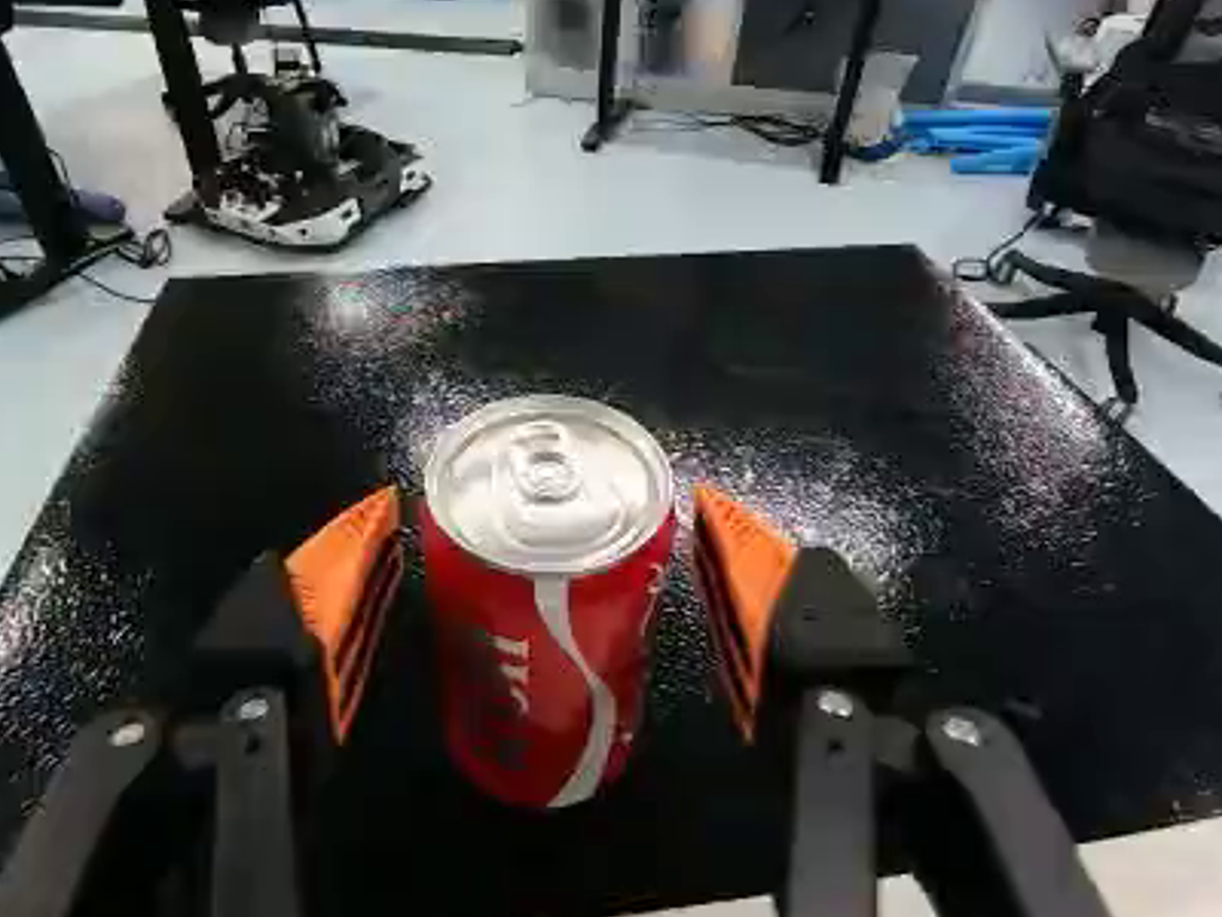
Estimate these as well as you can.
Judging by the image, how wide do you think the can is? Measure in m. 0.050 m
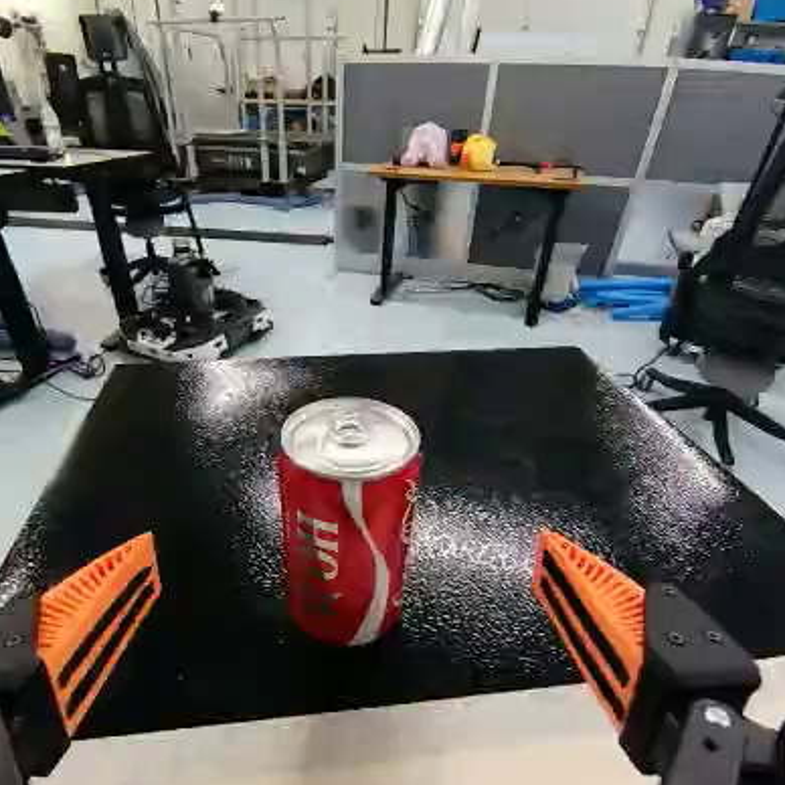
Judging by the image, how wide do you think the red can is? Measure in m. 0.051 m
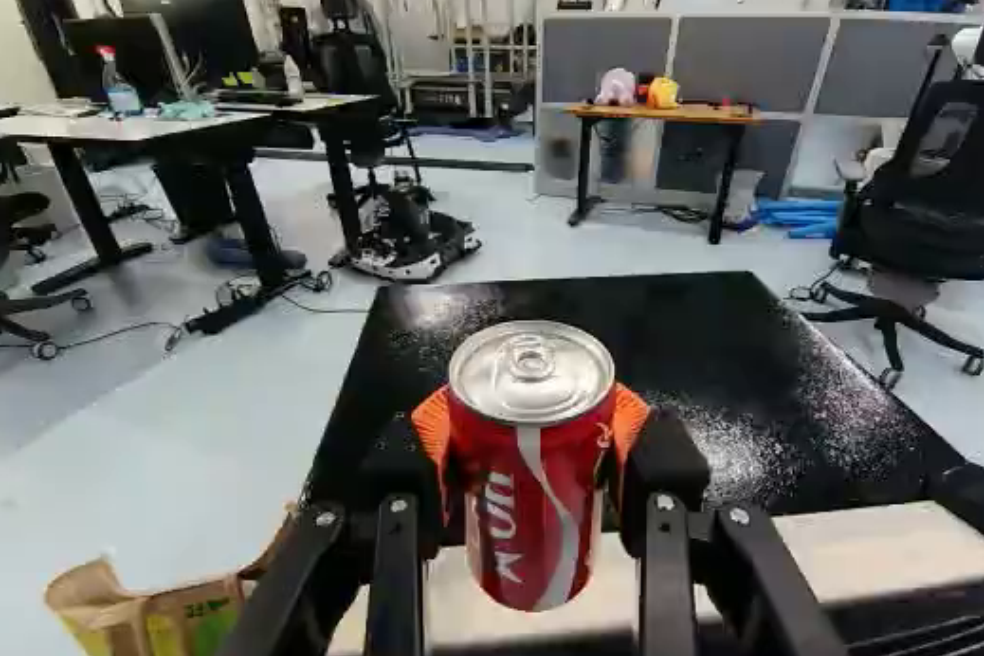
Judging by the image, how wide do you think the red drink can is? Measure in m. 0.047 m
